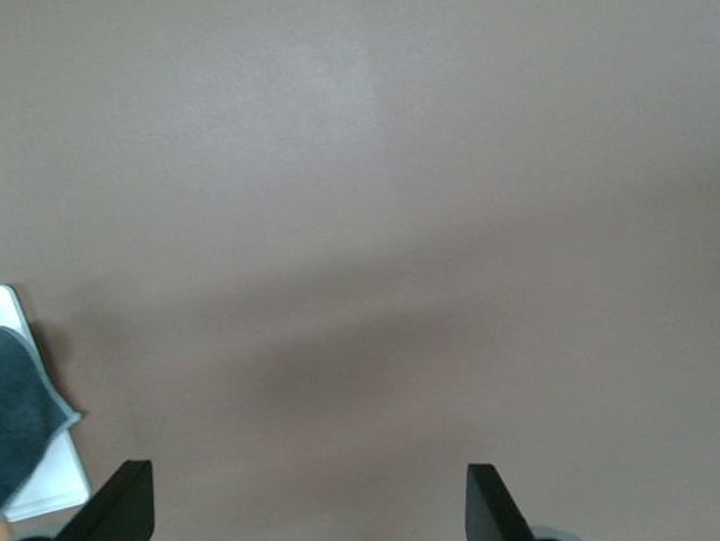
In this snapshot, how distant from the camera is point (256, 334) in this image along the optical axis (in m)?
0.529

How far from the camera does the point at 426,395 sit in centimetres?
55.6

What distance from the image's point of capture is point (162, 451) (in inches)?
21.45

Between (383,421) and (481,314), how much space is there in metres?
0.151

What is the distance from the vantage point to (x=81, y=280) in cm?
50.4

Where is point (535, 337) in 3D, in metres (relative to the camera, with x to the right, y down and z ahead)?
(0.182, 0.070, 0.553)

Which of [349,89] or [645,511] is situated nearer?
[349,89]

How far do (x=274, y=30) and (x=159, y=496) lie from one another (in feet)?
1.583

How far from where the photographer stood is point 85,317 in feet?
1.678

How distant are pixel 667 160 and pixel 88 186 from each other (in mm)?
560

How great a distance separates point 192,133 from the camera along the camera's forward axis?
486 mm

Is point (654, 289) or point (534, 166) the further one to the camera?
point (654, 289)

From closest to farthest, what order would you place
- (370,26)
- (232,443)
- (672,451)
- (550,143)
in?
(370,26), (550,143), (232,443), (672,451)

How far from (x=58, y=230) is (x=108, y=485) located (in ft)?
1.426

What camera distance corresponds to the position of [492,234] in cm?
52.8

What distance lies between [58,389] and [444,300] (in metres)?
0.399

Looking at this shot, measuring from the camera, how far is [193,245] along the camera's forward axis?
1.662ft

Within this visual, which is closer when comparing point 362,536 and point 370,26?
point 370,26

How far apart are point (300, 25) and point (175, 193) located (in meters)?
0.192

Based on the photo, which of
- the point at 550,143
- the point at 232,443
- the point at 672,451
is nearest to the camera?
the point at 550,143

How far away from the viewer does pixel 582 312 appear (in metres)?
0.552

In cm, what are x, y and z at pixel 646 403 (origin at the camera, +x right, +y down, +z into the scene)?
(31.0, 14.4, 57.8)

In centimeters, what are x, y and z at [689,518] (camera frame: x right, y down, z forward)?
(37.6, 28.3, 61.1)
